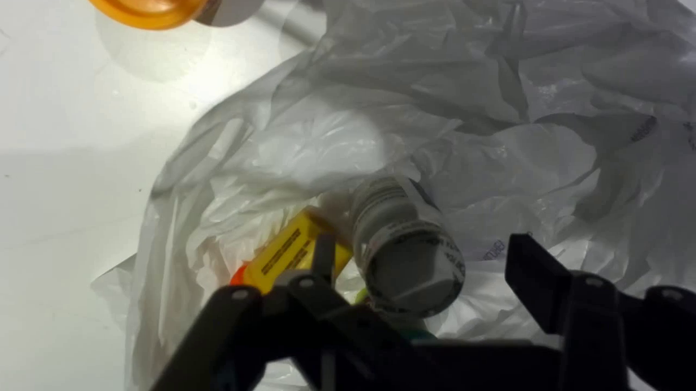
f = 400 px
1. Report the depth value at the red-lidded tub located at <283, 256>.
20.6 cm.
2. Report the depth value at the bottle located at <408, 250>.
15.7 cm.
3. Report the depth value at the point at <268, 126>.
17.7 cm.
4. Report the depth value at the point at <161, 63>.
20.1 cm.
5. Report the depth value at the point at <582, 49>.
18.1 cm.
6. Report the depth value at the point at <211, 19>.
19.6 cm.
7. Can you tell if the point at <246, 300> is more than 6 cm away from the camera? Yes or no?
Yes.
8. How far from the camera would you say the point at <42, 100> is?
20.3 cm.
